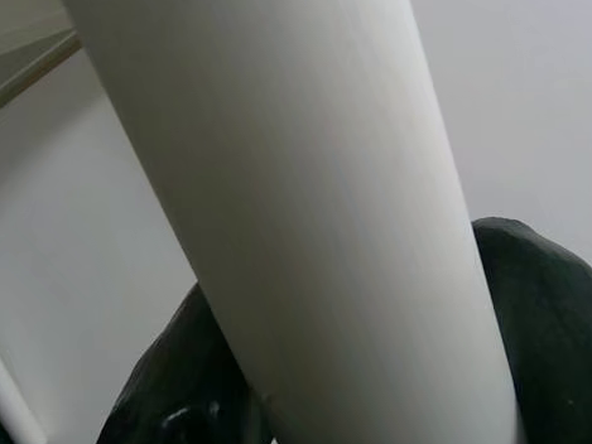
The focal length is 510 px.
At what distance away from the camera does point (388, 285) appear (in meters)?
0.056

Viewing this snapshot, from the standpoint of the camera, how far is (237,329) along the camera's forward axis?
63 mm

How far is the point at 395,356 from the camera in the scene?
57 millimetres

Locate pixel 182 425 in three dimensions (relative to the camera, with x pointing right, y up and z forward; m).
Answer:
(-0.013, -0.023, 0.059)

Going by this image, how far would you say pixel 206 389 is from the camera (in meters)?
0.061

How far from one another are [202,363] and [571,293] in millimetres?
46

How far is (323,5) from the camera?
0.053 m

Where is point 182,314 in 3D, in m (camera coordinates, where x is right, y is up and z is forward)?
(-0.016, -0.013, 0.072)

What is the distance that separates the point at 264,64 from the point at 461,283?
3.4 centimetres

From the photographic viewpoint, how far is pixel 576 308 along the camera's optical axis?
0.060 m

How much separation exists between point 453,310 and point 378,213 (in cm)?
1.5

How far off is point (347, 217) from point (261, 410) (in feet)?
0.099

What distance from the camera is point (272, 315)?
59mm

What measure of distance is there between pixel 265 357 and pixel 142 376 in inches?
0.66

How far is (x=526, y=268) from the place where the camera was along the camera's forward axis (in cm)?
6.6

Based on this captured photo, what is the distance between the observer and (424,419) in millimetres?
59

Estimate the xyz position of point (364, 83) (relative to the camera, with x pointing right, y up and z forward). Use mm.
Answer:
(7, 15, 54)

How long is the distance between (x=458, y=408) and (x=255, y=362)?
0.081 ft
